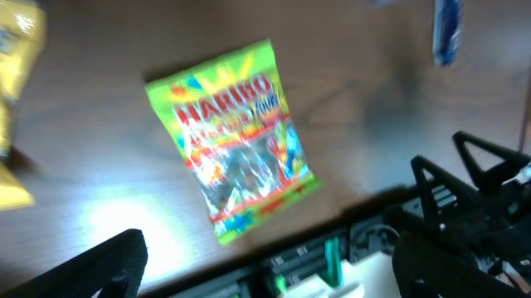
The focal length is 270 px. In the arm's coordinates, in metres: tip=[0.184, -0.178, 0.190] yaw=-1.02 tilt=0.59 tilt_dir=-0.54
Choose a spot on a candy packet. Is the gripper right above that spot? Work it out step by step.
Candy packet: at (220, 104)
Going straight down, the gripper lands at: (161, 148)
Offset right in the image ~ 0.056 m
Offset up in the image ~ 0.043 m
Image right, in the arm's axes = (cos(yaw), sin(yaw)) = (cos(-1.02), sin(-1.02)) = (0.523, -0.852)
Image up, in the arm's axes = (-sin(yaw), cos(yaw)) = (0.852, 0.523)
Move = offset right * image right + offset up * image up = 0.056 * (0.523, -0.852) + 0.043 * (0.852, 0.523) = (0.066, -0.025) m
New position = tip + move = (0.184, -0.178) + (0.066, -0.025) = (0.250, -0.203) m
Distance to move = sqrt(0.066**2 + (-0.025)**2) = 0.071 m
Lined up (within 0.02 m)? 0.071 >= 0.02, so no
